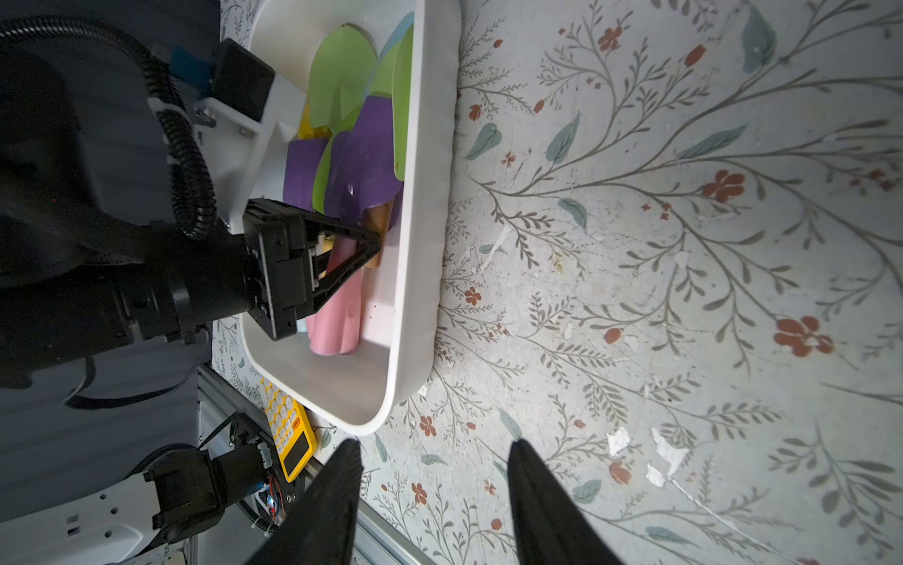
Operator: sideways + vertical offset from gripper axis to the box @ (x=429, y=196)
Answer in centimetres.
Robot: 0.8 cm left / 3.6 cm up.
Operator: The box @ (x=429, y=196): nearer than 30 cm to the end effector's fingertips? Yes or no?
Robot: Yes.
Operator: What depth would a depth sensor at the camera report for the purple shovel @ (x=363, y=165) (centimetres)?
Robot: 26.6 cm.
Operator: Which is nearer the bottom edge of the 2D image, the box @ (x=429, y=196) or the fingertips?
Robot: The fingertips.
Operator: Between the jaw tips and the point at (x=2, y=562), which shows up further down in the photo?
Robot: The point at (x=2, y=562).
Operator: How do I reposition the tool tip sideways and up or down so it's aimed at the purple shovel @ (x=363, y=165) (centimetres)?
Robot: 6.4 cm left / 4.7 cm up.
